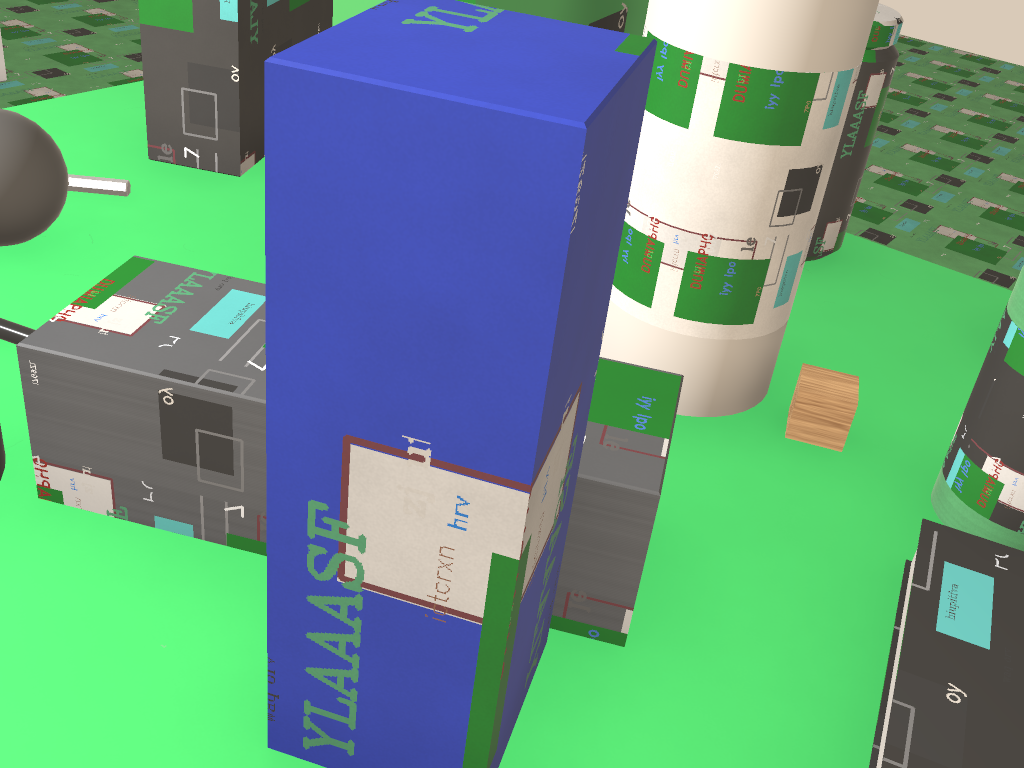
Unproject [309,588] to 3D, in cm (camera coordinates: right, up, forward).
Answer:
(-5.1, -5.1, 27.1)

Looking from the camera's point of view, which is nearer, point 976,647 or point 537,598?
point 537,598

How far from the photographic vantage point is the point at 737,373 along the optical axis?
1.561 ft

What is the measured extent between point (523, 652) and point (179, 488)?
14.0 cm

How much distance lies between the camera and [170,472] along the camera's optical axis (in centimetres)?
36.5

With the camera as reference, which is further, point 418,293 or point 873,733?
point 873,733

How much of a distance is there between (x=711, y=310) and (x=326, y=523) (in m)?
0.243

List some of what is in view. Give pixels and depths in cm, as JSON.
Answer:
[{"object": "cube", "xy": [822, 407], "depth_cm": 46.5}]

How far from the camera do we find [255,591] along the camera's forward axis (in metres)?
0.360

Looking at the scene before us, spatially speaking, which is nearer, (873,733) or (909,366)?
(873,733)

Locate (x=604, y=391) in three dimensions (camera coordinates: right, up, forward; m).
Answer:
(0.031, -0.003, 0.369)

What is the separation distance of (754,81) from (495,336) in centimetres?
23.1

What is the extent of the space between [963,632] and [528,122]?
0.813 ft

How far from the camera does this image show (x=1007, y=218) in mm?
2798

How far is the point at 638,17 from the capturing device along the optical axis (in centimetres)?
50.1

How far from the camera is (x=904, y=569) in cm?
40.8

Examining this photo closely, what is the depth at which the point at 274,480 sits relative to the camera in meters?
0.257

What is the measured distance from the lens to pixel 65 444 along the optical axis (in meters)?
0.370
